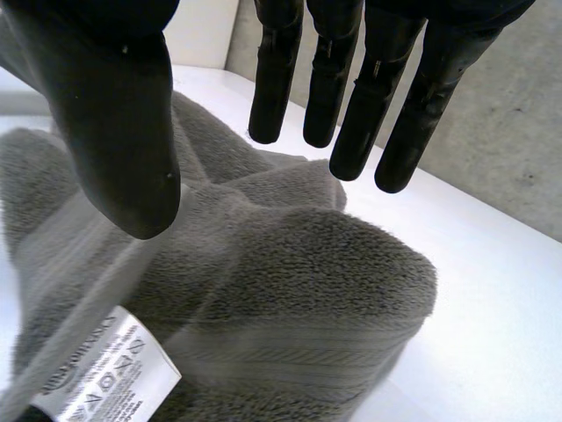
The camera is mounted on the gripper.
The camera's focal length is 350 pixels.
Question: Which is farther from the spot the photo was taken from, the spot at (198,25) or the spot at (530,136)? Answer in JSON.
Answer: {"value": "spot at (198,25)"}

Question: Could you estimate how far the spot at (461,127) is from the camera? (Unit: cm) Answer in JSON.
Answer: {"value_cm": 65.2}

Question: Depth to the spot at (501,110), please. (Unit: cm) Answer in JSON.
Answer: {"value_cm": 60.7}

Question: The spot at (219,33) vs the spot at (526,40): how much deeper into the scene is the first? (Unit: cm) Answer in JSON.
Answer: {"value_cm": 33.0}

Question: How far from the spot at (501,110) is the spot at (446,193)? (Unit: cm) Answer in JSON.
Answer: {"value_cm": 17.3}

Question: How far away does the spot at (446,193) sit from the point where this was shot? (Unit: cm) Answer in JSON.
Answer: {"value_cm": 62.8}

Question: need distance the spot at (526,40) to the spot at (530,136)
(Unit: cm) Answer in JSON.
Answer: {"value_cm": 15.7}

Question: What is the true 3D distance from the spot at (219,33) to the spot at (461,127)? (Unit: cm) Answer in JSON.
Answer: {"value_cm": 63.1}

